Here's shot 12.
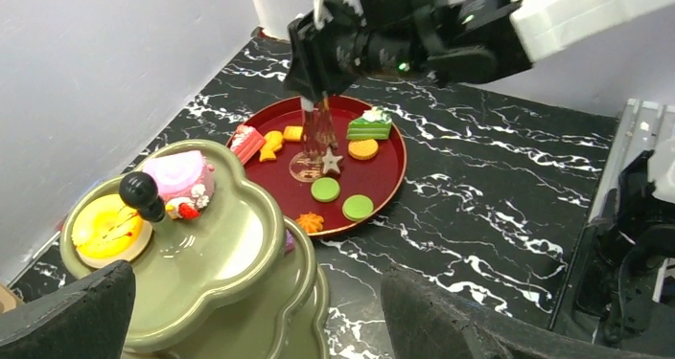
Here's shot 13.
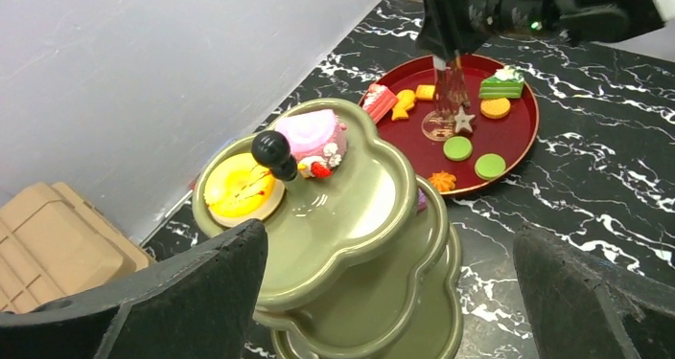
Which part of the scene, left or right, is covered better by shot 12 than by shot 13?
Right
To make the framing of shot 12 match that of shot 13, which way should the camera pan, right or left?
Left
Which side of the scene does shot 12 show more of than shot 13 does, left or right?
Right
